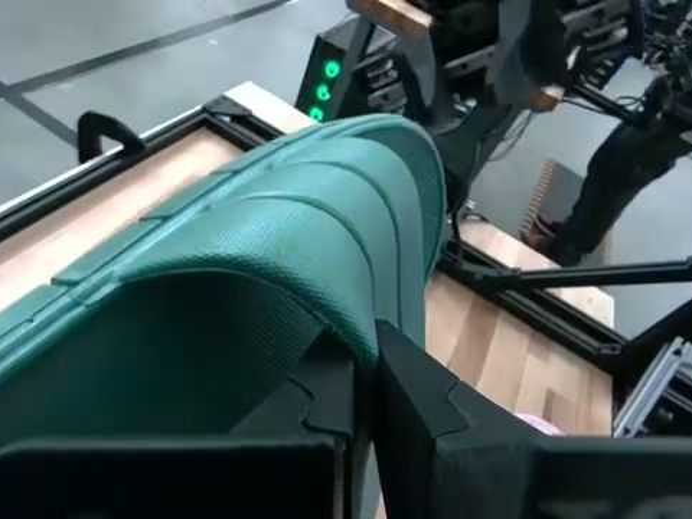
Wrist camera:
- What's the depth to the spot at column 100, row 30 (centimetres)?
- 260.3 centimetres.
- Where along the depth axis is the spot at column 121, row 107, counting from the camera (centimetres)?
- 221.5 centimetres.
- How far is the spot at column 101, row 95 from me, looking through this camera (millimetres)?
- 2221 millimetres.
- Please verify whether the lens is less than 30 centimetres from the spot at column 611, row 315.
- No.
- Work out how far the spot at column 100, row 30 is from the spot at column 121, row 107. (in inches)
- 30.0 inches.
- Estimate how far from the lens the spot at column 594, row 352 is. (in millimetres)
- 682 millimetres.
